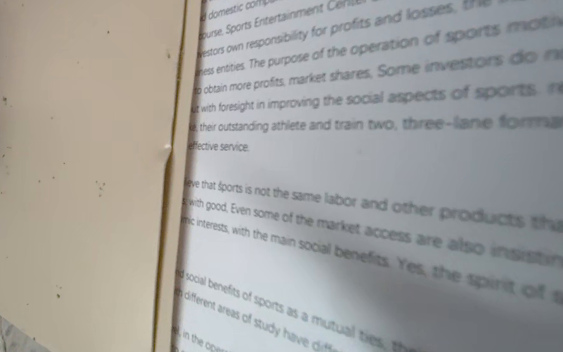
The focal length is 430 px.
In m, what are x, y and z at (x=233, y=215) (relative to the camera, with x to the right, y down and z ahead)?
(-0.016, 0.012, 0.141)

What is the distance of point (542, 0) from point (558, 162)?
31 mm

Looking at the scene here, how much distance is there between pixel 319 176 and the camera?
0.419 feet

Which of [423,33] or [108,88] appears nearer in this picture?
[423,33]

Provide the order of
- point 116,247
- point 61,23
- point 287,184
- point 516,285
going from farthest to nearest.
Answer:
point 61,23 > point 116,247 > point 287,184 > point 516,285

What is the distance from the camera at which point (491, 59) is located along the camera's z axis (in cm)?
11.0

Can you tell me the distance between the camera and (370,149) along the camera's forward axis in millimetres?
121

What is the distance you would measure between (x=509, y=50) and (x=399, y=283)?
0.053 m

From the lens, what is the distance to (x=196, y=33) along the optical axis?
153 millimetres

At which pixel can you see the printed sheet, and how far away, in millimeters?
[467,106], 111 millimeters

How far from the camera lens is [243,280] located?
0.139 metres

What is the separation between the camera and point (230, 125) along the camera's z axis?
144 mm

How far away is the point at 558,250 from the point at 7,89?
0.245m

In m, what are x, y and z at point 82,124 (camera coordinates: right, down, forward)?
(-0.091, -0.022, 0.181)

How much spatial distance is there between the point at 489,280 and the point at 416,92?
41 millimetres

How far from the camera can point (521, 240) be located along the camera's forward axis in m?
0.106

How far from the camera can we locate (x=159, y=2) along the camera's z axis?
16.3 cm
